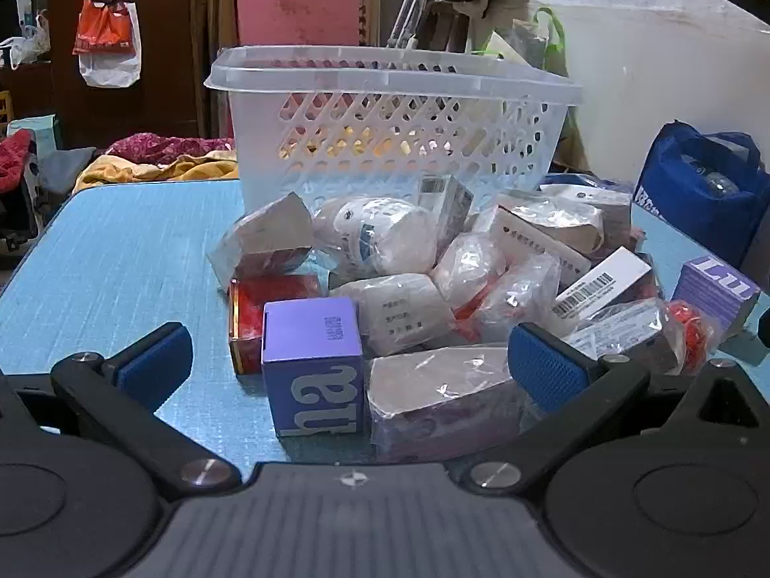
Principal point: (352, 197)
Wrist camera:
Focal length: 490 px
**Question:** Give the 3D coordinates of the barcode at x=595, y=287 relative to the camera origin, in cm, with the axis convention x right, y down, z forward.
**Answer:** 12.9, 3.7, 23.3

